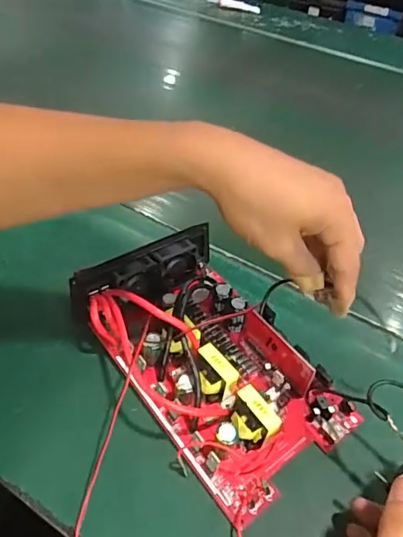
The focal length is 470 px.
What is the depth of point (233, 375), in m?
0.339
